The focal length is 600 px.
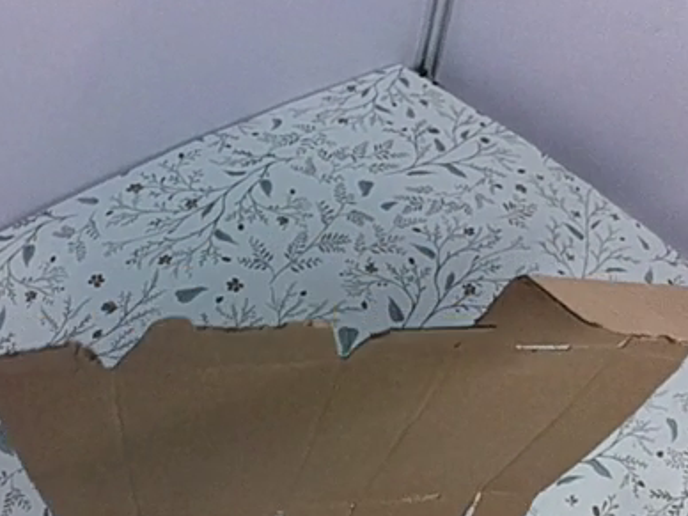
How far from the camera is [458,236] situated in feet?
2.252

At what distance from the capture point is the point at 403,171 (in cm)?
75.8

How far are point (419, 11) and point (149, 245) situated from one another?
58.9 cm

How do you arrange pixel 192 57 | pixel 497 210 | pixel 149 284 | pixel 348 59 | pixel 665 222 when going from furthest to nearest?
pixel 348 59
pixel 665 222
pixel 497 210
pixel 192 57
pixel 149 284

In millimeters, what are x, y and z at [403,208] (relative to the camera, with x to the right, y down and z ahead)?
(70, -58, 708)

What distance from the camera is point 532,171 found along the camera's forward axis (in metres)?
0.798

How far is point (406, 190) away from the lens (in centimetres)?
73.1

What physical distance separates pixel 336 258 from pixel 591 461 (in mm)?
329

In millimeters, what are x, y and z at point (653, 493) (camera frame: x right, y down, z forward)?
(294, 212, 486)

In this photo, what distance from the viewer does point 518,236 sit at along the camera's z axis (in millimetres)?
702

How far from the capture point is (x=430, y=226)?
2.271 feet

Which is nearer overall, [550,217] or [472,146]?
[550,217]

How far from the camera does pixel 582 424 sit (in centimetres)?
29.2

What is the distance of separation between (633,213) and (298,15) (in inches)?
21.52

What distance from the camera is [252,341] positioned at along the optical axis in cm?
20.8

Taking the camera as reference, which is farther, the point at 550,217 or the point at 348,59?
the point at 348,59

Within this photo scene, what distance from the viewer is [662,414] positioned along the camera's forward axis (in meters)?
0.549

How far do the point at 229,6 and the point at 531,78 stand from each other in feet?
1.521

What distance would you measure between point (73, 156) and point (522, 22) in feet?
2.137

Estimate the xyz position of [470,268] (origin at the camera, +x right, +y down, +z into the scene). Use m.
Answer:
(0.139, 0.011, 0.653)

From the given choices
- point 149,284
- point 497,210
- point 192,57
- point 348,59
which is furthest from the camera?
point 348,59

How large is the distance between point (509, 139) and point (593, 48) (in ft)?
0.594

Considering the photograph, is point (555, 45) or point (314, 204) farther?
point (555, 45)
